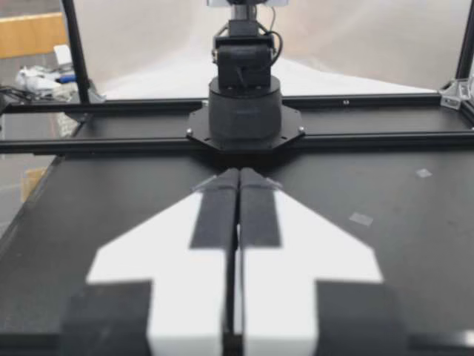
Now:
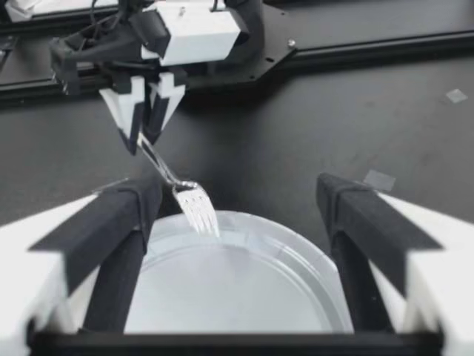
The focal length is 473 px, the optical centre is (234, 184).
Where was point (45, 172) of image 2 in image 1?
[107, 197]
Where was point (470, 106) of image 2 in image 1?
[434, 180]
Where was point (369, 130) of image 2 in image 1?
[356, 189]
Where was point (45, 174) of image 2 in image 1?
[107, 198]
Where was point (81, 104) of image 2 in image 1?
[137, 158]
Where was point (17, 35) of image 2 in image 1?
[91, 113]
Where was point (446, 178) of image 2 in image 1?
[412, 221]
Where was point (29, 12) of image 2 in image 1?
[103, 97]
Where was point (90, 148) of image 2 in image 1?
[142, 185]
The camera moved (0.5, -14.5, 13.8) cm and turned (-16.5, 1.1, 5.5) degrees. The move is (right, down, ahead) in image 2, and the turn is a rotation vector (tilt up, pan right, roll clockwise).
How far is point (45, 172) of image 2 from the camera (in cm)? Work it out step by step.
In image 1: (107, 197)
Lens distortion: small
With the camera's turn undone = (107, 197) rotated by (16.5, -1.1, -5.5) degrees = (88, 71)
Disparity in y = 71 - 172 = -101 px
Pixels from centre = 71 - 184 = -113 px
Depth = (focal length * move down - pixels from centre * move ahead) / disparity = (473 * (-14.5) - (-113) * 13.8) / (-101) = (-6858.5 - (-1559.4)) / (-101) = -5299.1 / (-101) = 52.5 cm
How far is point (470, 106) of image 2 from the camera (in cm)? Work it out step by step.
In image 1: (434, 180)
Lens distortion: small
With the camera's turn undone = (434, 180) rotated by (16.5, -1.1, -5.5) degrees = (425, 20)
Disparity in y = 20 - 106 = -86 px
Pixels from centre = 20 - 184 = -164 px
Depth = (focal length * move down - pixels from centre * move ahead) / disparity = (473 * (-14.5) - (-164) * 13.8) / (-86) = (-6858.5 - (-2263.2)) / (-86) = -4595.3 / (-86) = 53.4 cm
